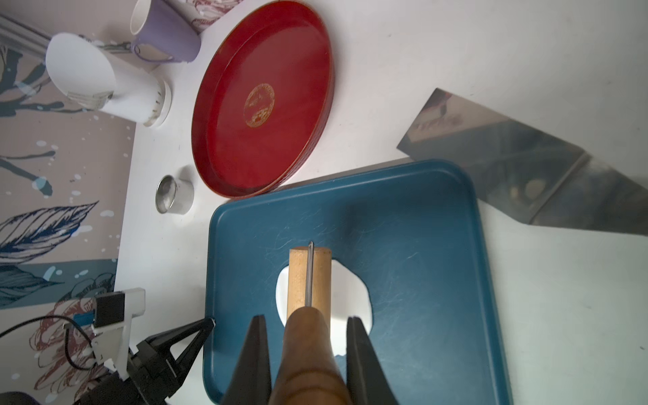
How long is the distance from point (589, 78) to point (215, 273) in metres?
0.486

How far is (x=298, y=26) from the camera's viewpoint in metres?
0.357

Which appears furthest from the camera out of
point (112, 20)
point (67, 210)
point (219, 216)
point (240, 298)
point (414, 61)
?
point (67, 210)

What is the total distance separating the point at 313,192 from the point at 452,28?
231 mm

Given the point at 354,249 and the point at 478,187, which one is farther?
the point at 354,249

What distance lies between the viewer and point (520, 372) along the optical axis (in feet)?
0.596

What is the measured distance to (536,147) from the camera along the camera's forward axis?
0.646ft

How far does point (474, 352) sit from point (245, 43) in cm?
53.2

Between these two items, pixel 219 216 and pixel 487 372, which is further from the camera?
pixel 219 216

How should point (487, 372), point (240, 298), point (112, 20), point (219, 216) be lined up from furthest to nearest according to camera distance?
point (112, 20) → point (219, 216) → point (240, 298) → point (487, 372)

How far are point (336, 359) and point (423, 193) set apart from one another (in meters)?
0.190

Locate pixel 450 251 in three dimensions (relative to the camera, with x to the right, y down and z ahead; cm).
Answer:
(11.8, 4.5, 21.4)

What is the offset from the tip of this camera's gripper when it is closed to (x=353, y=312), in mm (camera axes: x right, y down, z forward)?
(30, 64, 153)

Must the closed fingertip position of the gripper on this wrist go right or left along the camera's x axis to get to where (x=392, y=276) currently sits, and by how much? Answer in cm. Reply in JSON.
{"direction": "right", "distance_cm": 6.9}

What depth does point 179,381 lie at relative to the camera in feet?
0.991

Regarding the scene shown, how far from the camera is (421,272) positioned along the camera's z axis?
0.224 meters

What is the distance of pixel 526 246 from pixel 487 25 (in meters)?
0.205

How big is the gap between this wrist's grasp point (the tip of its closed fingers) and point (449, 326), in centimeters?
16.8

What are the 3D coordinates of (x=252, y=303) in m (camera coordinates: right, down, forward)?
(-0.103, 0.138, 0.324)

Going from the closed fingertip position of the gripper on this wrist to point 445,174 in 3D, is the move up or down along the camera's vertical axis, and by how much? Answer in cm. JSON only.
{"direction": "up", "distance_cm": 7.4}

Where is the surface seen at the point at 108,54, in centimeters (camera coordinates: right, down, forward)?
(-43.6, -27.3, 45.5)

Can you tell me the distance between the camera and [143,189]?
1.813 ft

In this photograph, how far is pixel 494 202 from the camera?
0.675 ft

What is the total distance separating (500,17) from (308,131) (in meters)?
0.232

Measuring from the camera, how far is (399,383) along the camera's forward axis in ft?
0.719

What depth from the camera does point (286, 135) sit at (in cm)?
33.9
